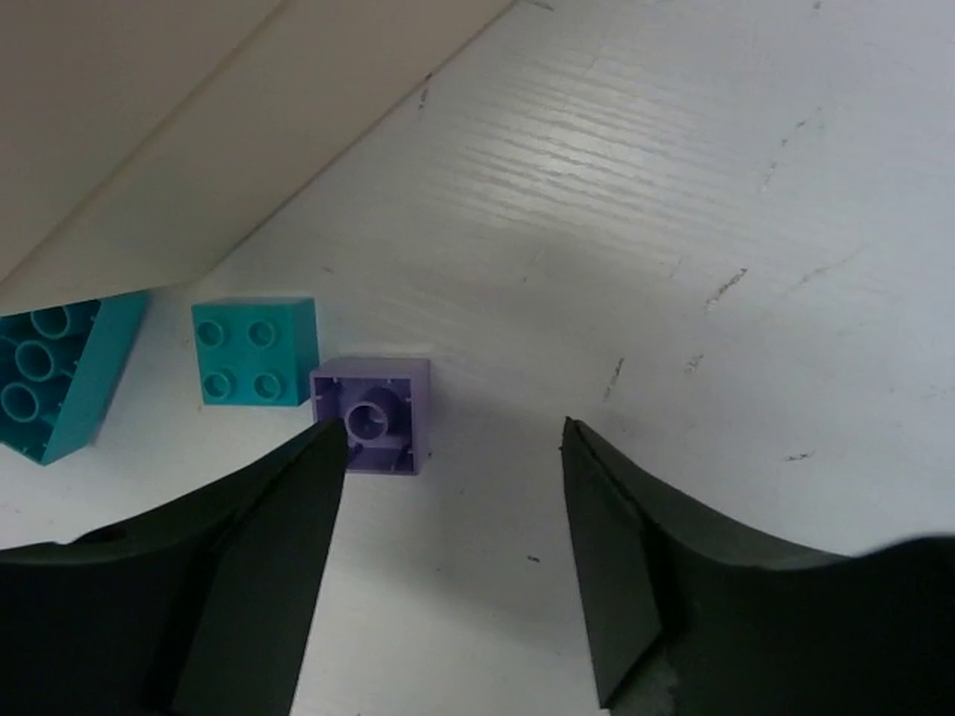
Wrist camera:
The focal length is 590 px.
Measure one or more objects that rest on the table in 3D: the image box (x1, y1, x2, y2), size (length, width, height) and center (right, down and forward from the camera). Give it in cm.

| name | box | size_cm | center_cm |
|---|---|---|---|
| teal toy block | [192, 298, 319, 406] | [3.3, 3.2, 2.2] | [-6.7, -0.3, 18.3] |

